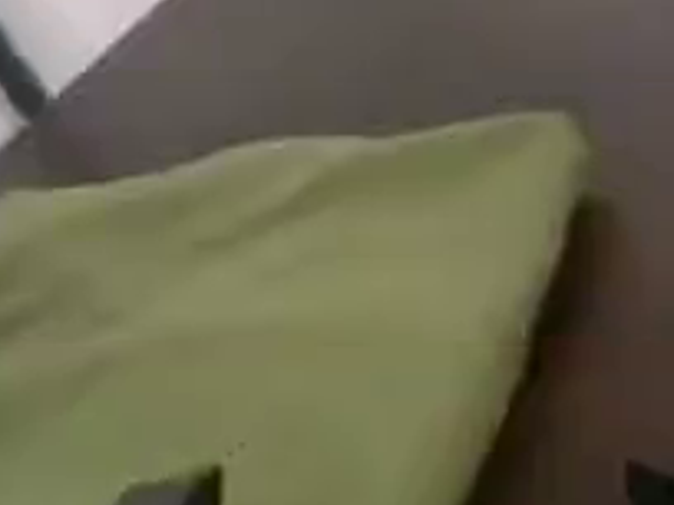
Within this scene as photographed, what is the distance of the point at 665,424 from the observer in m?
0.27

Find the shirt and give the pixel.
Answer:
(203, 351)

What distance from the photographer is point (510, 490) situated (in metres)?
0.28

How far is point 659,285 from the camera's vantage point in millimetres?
314

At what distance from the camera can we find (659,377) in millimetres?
283

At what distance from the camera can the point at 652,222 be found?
34.0 centimetres

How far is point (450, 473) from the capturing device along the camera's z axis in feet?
0.89
